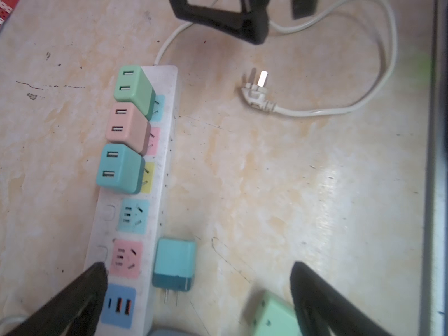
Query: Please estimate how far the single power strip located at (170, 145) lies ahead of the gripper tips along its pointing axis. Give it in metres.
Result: 0.160
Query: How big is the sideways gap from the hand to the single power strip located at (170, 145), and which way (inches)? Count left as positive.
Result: +1.3
